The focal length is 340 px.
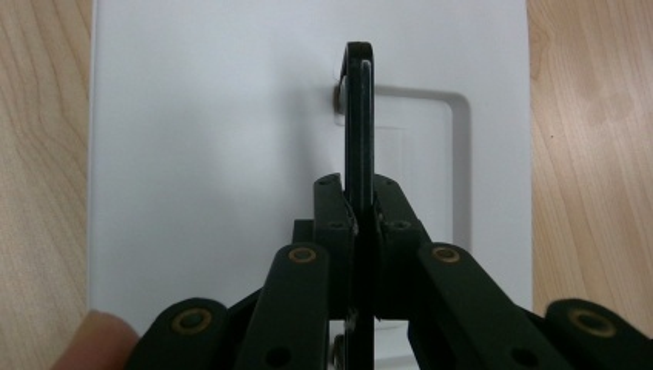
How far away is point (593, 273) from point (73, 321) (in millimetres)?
260

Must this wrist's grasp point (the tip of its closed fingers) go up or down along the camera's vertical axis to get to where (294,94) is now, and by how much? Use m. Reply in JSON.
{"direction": "up", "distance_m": 0.047}

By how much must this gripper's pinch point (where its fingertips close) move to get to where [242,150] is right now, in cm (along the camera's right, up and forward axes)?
(-4.5, 2.1, 3.4)

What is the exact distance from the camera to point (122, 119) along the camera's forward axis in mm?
135

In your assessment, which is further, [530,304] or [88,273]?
[530,304]

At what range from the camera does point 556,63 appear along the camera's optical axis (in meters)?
0.19

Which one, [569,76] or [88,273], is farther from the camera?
[569,76]

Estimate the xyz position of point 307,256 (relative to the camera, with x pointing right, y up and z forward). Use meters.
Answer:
(-0.004, -0.016, 0.073)

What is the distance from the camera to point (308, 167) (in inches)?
6.02

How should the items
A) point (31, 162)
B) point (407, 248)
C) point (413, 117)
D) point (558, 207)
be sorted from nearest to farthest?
point (407, 248), point (31, 162), point (413, 117), point (558, 207)

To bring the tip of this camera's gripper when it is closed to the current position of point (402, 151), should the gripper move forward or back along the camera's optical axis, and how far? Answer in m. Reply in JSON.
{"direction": "forward", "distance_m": 0.052}

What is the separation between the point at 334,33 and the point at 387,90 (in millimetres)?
36

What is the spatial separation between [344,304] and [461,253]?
2.9 centimetres

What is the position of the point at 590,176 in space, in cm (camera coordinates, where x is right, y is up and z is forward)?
(15.3, 0.5, 19.2)

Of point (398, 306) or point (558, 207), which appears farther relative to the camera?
point (558, 207)

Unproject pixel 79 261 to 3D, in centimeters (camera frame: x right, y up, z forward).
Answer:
(-9.7, -3.0, 13.0)

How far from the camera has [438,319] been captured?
6.1cm

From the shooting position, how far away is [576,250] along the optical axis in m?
0.19

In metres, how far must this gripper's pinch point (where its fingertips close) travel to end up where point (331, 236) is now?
0.04

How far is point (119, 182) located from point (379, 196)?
0.11 metres

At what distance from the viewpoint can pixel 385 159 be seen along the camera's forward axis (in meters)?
0.16

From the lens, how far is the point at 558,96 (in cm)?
18.7

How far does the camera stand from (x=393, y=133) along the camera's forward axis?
16.3 centimetres

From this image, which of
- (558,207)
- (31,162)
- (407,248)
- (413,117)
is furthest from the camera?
(558,207)

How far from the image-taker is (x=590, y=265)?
19.1 centimetres

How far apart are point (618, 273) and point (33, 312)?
292 millimetres

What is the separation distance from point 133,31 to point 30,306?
114mm
